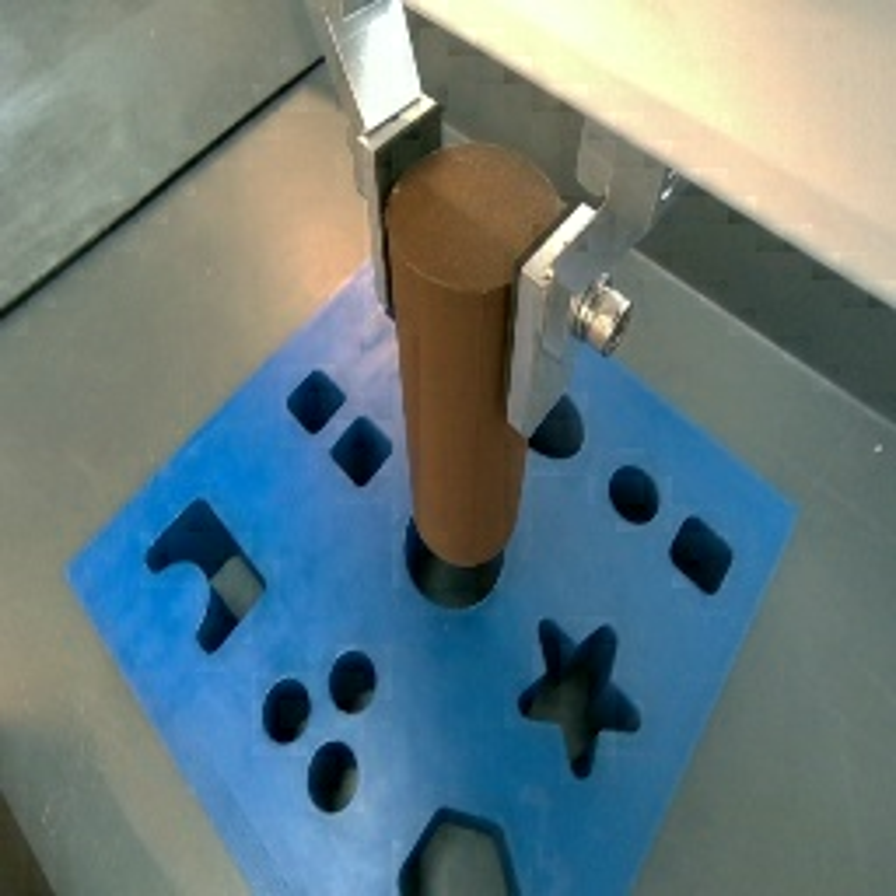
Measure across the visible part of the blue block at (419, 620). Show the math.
Real size ≈ 24.4 cm
Opposite edges: (142, 494), (693, 744)
Apparent size = √((693 - 142)² + (744 - 494)²) = 605 px
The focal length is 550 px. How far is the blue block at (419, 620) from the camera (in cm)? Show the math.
Depth = focal length × real size / apparent size = 550 × 24.4 / 605 = 22.2 cm
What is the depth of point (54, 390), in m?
0.34
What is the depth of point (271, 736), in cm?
21.0
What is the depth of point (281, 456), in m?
0.26
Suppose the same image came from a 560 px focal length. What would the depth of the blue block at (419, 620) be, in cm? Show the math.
Depth = focal length × real size / apparent size = 560 × 24.4 / 605 = 22.6 cm
